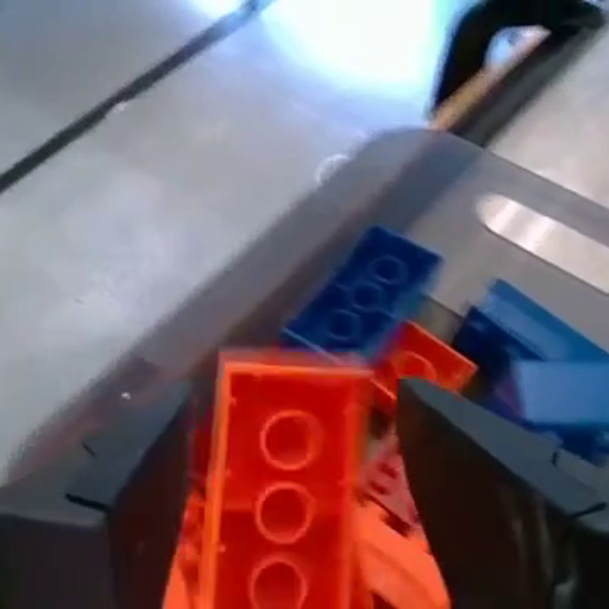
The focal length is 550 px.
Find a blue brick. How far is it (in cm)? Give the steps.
Pixel: (369, 298)
Edge pixels: (333, 276), (395, 328)
Apparent size = √((395 - 333)² + (328 - 276)²) = 81 px
True size ≈ 3.1 cm
Depth = focal length × true size / apparent size = 550 × 3.1 / 81 = 21.0 cm
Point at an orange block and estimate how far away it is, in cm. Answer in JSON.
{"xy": [290, 408], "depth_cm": 9.8}
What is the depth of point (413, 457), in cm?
9.4
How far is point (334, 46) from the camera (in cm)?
153.9
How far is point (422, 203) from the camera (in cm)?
22.8
